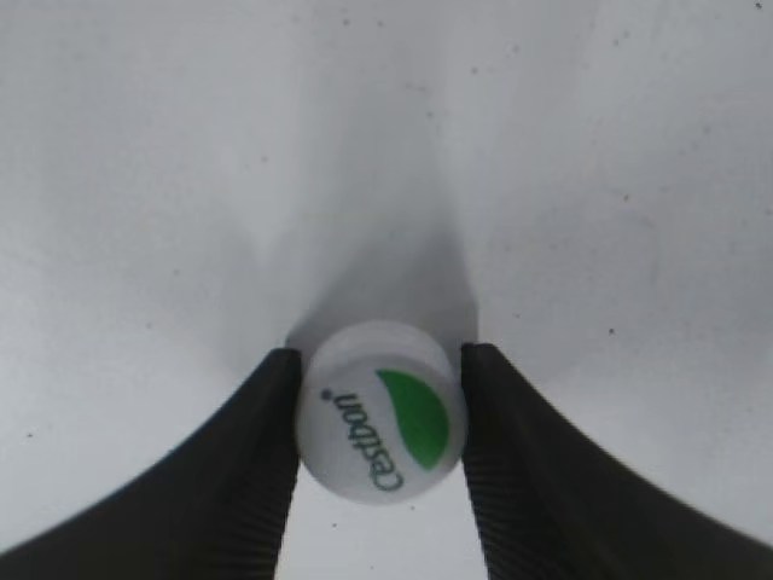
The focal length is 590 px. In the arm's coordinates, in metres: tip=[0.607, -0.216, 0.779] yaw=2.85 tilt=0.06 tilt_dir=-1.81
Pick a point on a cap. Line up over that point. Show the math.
Cap: at (381, 410)
Going straight down, the gripper lands at: (383, 392)
Error right in the image ≈ -0.001 m
Error up in the image ≈ 0.007 m, ignoring height (the point only appears below the landing spot because of the viewpoint)
Image right, in the arm's axes = (cos(yaw), sin(yaw)) = (cos(2.85), sin(2.85)) = (-0.958, 0.287)
Image up, in the arm's axes = (-sin(yaw), cos(yaw)) = (-0.287, -0.958)
Move = error right × image right + error up × image up = -0.001 × (-0.958, 0.287) + 0.007 × (-0.287, -0.958) = (-0.001, -0.007) m
New position = tip + move = (0.607, -0.216) + (-0.001, -0.007) = (0.606, -0.223) m
Distance to move = √((-0.001)² + (-0.007)²) = 0.007 m
Lined up before moving (within 0.02 m)? 0.007 < 0.02, so yes
